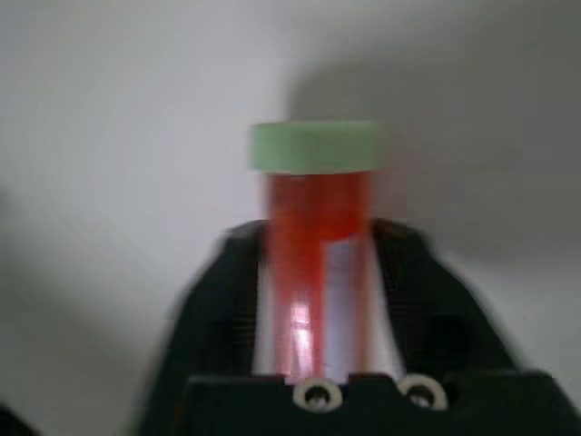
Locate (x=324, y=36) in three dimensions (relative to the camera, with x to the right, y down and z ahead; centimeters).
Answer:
(1.1, -5.1, 10.1)

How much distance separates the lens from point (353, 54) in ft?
0.33

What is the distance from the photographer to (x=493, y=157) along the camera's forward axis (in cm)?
9.4

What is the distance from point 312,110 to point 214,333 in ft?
0.23

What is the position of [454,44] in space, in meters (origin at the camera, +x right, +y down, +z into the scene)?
(0.043, -0.044, 0.091)

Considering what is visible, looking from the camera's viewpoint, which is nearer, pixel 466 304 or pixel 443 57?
pixel 466 304

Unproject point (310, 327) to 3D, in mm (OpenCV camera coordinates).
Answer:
(7, 31, 102)

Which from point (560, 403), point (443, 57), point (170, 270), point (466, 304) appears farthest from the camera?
point (170, 270)

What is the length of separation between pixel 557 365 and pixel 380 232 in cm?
6.4

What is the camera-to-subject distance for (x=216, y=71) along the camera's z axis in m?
0.12

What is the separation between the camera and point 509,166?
93 mm

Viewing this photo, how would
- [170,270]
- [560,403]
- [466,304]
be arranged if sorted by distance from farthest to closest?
1. [170,270]
2. [466,304]
3. [560,403]

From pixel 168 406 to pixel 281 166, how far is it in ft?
0.18

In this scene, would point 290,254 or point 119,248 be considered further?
point 119,248

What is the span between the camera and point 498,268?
0.325ft

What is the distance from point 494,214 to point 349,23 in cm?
6.5

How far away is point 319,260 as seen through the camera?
0.10m

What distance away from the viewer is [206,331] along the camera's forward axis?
2.62 inches

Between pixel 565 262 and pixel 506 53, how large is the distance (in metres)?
0.06

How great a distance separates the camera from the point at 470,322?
68 millimetres

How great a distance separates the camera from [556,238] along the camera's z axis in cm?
9.4

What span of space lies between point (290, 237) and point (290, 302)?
2.0 centimetres

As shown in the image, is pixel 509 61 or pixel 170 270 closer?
pixel 509 61
